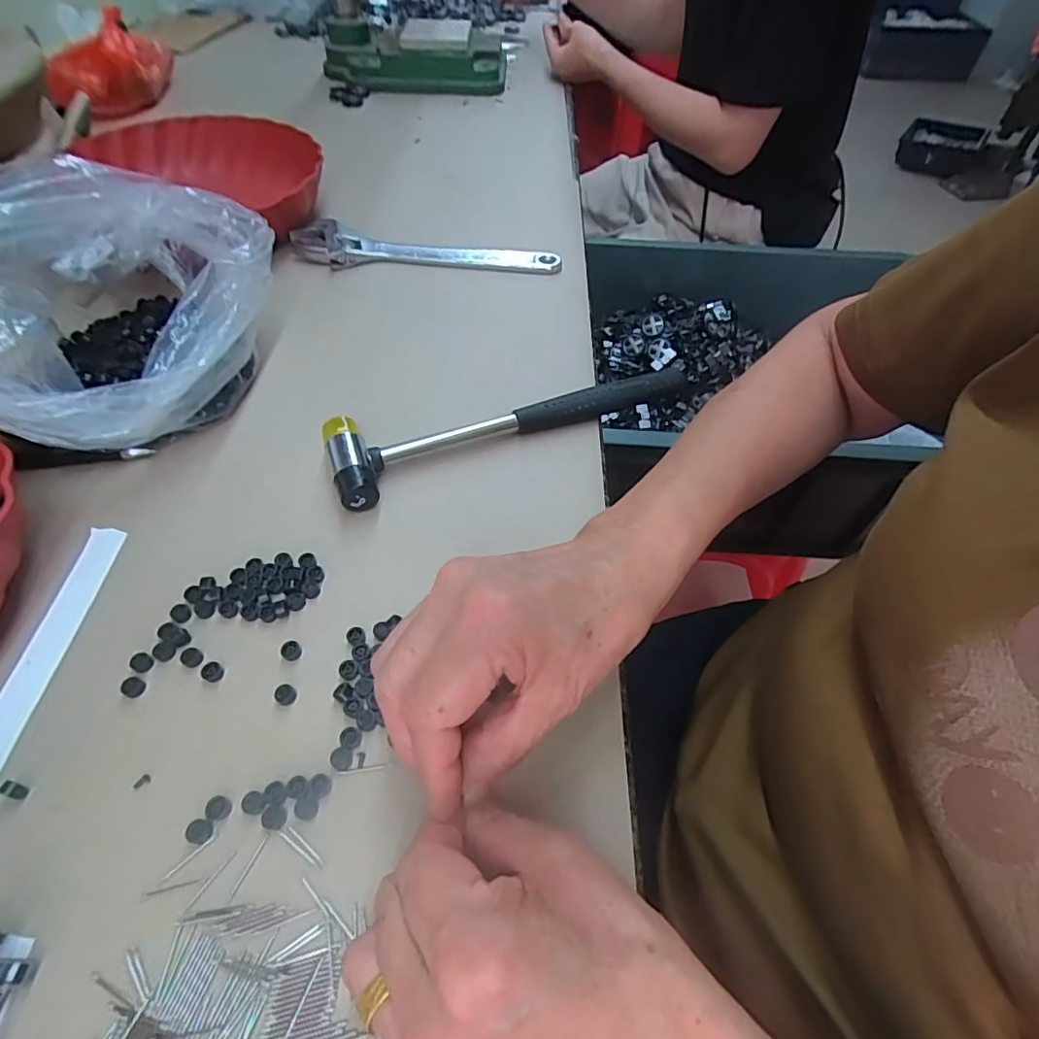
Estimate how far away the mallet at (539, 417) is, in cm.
37.2
